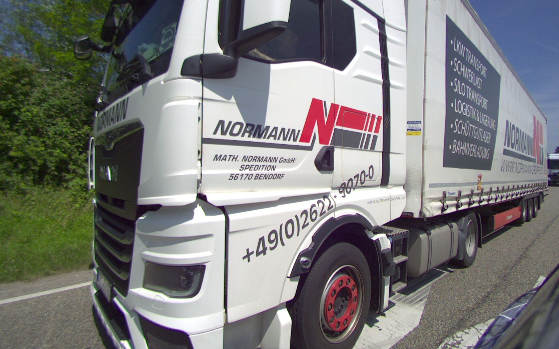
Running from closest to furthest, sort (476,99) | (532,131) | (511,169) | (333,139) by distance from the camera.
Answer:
(333,139), (476,99), (511,169), (532,131)

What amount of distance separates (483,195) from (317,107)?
15.1 ft

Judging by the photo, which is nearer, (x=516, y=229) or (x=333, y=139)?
(x=333, y=139)

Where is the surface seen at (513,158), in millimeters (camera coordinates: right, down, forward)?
(5181, -276, 6312)

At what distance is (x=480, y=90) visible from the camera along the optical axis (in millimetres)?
4475

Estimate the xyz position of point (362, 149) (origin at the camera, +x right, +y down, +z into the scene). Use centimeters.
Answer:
(79, -19, 262)

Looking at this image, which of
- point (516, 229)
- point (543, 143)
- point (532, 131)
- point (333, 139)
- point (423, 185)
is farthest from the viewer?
point (543, 143)

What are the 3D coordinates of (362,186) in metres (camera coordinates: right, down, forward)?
(0.78, 0.13, 2.62)

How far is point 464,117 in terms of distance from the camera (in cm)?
395

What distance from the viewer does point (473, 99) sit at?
4.25m

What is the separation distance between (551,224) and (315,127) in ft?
34.6

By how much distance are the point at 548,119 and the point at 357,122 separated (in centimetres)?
1448

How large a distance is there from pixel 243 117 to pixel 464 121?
341cm

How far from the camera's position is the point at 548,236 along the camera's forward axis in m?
6.86

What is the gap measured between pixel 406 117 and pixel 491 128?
9.62 ft

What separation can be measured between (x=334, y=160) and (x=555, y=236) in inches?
313

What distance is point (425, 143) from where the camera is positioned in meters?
3.41

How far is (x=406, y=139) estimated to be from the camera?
10.3 feet

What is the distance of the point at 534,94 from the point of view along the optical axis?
29.8ft

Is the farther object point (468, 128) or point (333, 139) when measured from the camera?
point (468, 128)

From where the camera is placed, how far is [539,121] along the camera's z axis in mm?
9675

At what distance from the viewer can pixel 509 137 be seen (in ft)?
19.5

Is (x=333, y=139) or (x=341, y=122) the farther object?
(x=341, y=122)
